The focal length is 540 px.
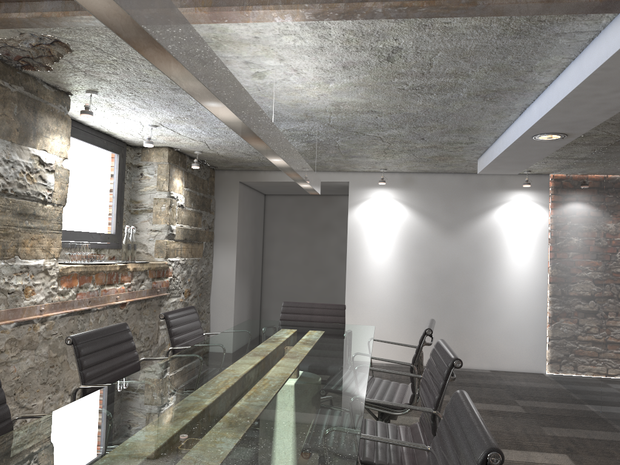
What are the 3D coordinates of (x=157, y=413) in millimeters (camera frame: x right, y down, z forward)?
(-455, 542, 1604)

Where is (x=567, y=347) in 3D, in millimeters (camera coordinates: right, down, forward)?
(2454, 1096, 5127)

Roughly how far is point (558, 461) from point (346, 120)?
2566 mm

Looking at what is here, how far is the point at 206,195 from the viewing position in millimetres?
6015

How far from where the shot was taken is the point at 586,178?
476 cm

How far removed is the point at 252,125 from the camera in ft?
6.20

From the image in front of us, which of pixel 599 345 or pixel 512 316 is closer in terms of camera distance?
pixel 599 345

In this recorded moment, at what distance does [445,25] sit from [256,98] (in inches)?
57.4

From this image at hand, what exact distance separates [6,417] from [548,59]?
2616 mm

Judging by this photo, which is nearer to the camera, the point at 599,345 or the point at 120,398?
the point at 120,398

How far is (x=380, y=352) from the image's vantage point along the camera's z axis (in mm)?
6005

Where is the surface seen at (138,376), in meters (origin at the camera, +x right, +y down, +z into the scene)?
(-0.66, 0.55, 2.06)

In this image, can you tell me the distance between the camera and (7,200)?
2862mm

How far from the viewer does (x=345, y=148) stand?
15.7ft

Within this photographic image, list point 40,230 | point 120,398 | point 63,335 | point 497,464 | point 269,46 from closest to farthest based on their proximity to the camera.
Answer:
1. point 497,464
2. point 120,398
3. point 269,46
4. point 40,230
5. point 63,335

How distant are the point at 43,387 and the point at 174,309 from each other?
1.99m

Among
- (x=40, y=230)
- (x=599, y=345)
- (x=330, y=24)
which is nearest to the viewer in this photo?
(x=330, y=24)

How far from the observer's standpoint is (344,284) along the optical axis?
7.45 meters

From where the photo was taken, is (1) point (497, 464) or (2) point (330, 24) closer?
(1) point (497, 464)

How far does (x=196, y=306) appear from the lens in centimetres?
576

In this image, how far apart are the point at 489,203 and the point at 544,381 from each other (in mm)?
1923

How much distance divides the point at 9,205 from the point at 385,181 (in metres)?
3.86

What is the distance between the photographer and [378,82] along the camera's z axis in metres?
2.94
